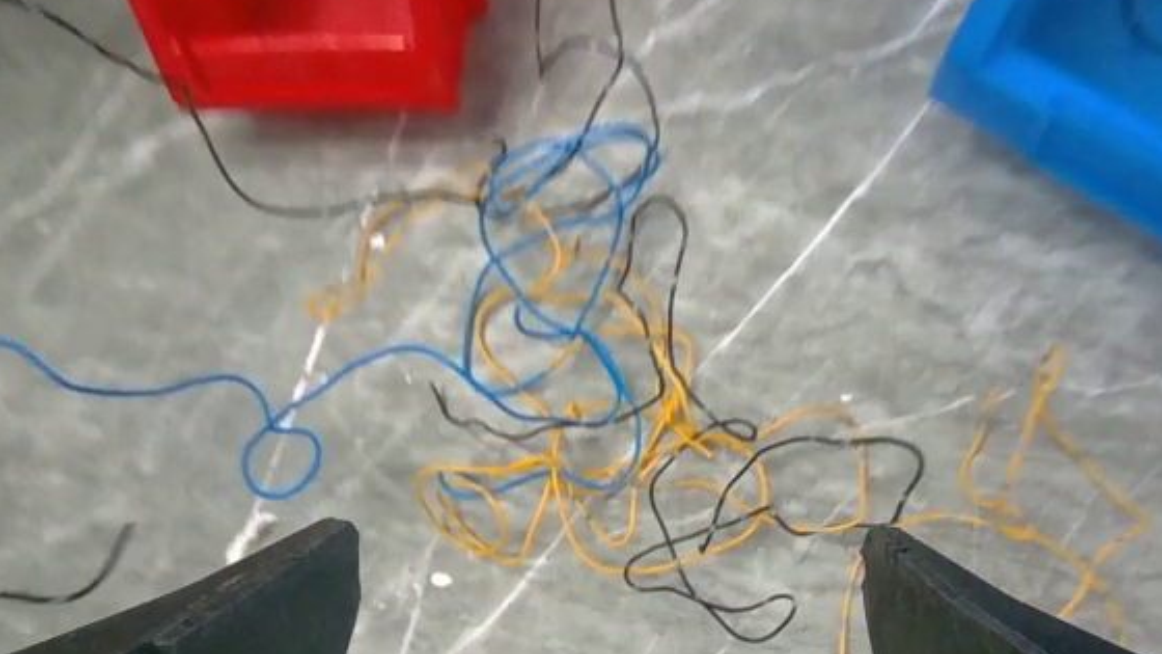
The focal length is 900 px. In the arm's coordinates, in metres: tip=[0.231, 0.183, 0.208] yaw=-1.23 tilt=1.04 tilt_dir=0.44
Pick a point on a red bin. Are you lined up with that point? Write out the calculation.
Red bin: pixel (241, 19)
Going straight down, the gripper lands at: (710, 561)
Offset right in the image ~ -0.196 m
Offset up in the image ~ 0.229 m
Image right, in the arm's axes = (cos(yaw), sin(yaw)) = (cos(-1.23), sin(-1.23)) = (0.334, -0.942)
Image up, in the arm's axes = (-sin(yaw), cos(yaw)) = (0.942, 0.334)
Move = offset right * image right + offset up * image up = -0.196 * (0.334, -0.942) + 0.229 * (0.942, 0.334) = (0.150, 0.261) m
Goal = tip + move = (0.231, 0.183) + (0.150, 0.261) = (0.381, 0.444) m
Distance to move = sqrt(0.150**2 + 0.261**2) = 0.301 m
Lined up (within 0.02 m)? 0.301 >= 0.02, so no
